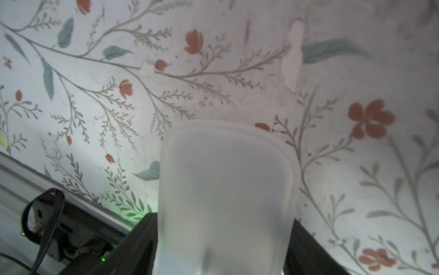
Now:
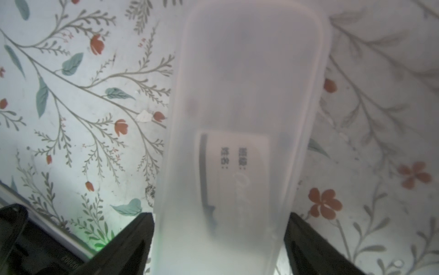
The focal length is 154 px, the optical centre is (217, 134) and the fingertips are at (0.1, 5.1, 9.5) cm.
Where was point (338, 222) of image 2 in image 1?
[391, 139]
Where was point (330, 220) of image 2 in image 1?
[380, 138]
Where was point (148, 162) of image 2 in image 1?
[160, 119]
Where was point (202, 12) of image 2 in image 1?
out of view
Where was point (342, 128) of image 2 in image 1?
[387, 12]
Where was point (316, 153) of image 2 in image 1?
[353, 58]
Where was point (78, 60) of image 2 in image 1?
[70, 27]
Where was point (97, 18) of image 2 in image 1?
out of view
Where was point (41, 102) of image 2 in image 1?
[48, 83]
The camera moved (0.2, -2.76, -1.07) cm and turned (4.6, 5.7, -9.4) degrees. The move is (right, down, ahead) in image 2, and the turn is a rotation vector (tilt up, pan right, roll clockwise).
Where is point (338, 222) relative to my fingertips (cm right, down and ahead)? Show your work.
Same point in image 1: (391, 139)
Lens distortion: small, but non-square pixels can throw off triangulation
Depth by eye: about 9.2 cm
Right of the camera: about 7.3 cm
Down from the camera: about 4.9 cm
From the fingertips = (right, down, depth) - fingertips = (7.3, 4.9, 9.2) - (0.1, 5.1, 9.5) = (7.2, -0.2, -0.3) cm
If I closed now, would that point be between the fingertips? no
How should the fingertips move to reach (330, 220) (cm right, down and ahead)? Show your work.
Same point in image 1: (380, 138)
Lens distortion: small, but non-square pixels can throw off triangulation
Depth by eye: about 9.3 cm
Right of the camera: about 6.9 cm
Down from the camera: about 4.8 cm
From the fingertips = (right, down, depth) - fingertips = (6.9, 4.8, 9.3) - (0.1, 5.1, 9.5) = (6.8, -0.3, -0.2) cm
If I closed now, would that point be between the fingertips? no
